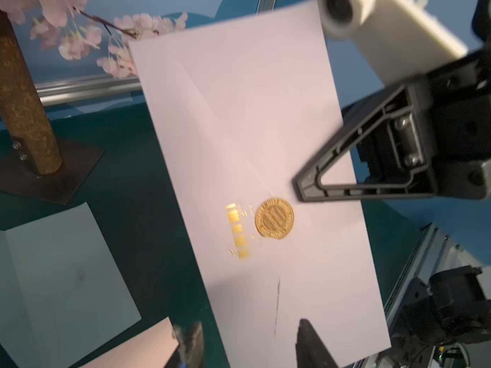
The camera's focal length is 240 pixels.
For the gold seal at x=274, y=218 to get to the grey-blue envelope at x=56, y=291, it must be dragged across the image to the left.
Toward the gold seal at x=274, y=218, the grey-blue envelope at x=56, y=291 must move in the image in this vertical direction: up.
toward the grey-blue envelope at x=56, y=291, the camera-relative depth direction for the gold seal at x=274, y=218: farther
